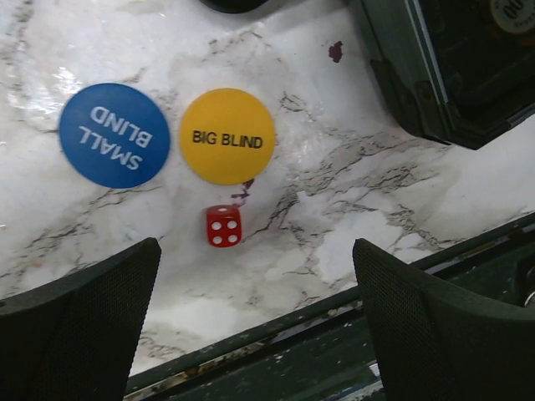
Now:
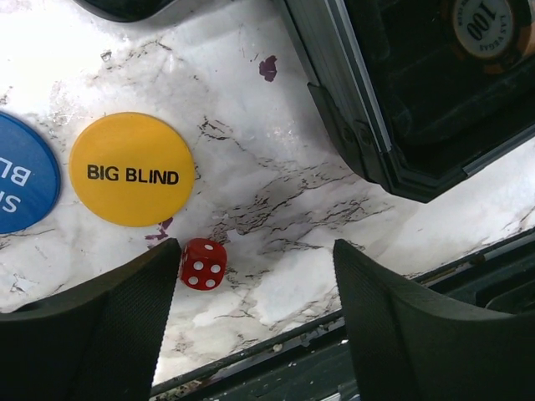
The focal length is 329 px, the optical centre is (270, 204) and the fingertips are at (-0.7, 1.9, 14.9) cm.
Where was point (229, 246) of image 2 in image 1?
[298, 206]
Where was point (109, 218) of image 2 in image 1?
[205, 177]
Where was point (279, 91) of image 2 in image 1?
[344, 70]
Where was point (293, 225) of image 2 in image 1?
[353, 188]
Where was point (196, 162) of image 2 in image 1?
[275, 130]
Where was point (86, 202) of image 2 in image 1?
[189, 163]
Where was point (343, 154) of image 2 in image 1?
[400, 119]
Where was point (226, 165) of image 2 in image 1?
[300, 134]
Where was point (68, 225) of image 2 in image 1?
[172, 183]
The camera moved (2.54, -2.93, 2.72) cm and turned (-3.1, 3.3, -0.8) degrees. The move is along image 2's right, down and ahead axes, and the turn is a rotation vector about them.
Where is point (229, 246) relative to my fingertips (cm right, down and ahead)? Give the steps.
Match in image 1: (298, 206)
Lens distortion: small
Corrected for the turn = (298, 206) rotated by (3.1, -3.3, 0.8) degrees = (279, 188)
Shift in y = 188 - 246 = -58 px
Pixels from centre = 188 - 204 = -16 px
Depth = (focal length × move down - pixels from centre × move ahead) / shift = (329 × (-2.93) - (-16) × 2.72) / (-58) = (-963.97 - (-43.52)) / (-58) = -920.45 / (-58) = 15.9 cm
Right of the camera = (x - centre x) × depth / focal length = (229 - 270) × 15.9 / 329 = -2.0 cm
Down from the camera = (y - centre y) × depth / focal length = (246 - 204) × 15.9 / 329 = 2.0 cm
From the fingertips = (right, down, depth) - fingertips = (-2.0, 2.0, 15.9) - (-0.7, 1.9, 14.9) = (-1.3, 0.1, 1.0) cm
If I closed now, would that point be between the fingertips? maybe
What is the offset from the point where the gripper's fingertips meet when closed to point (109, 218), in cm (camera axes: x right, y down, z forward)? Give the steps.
Match in image 1: (205, 177)
Lens distortion: small
Corrected for the turn = (205, 177) rotated by (3.1, -3.3, 0.8) degrees = (185, 157)
Shift in x = 185 - 109 = 76 px
Pixels from centre = 185 - 270 = -85 px
Depth = (focal length × move right - pixels from centre × move ahead) / shift = (329 × 2.54 - (-85) × 2.72) / 76 = (835.66 - (-231.2)) / 76 = 1066.86 / 76 = 14.0 cm
Right of the camera = (x - centre x) × depth / focal length = (109 - 270) × 14.0 / 329 = -6.9 cm
Down from the camera = (y - centre y) × depth / focal length = (218 - 204) × 14.0 / 329 = 0.6 cm
From the fingertips = (right, down, depth) - fingertips = (-6.9, 0.6, 14.0) - (-0.7, 1.9, 14.9) = (-6.2, -1.3, -0.9) cm
If I closed now, would that point be between the fingertips? no
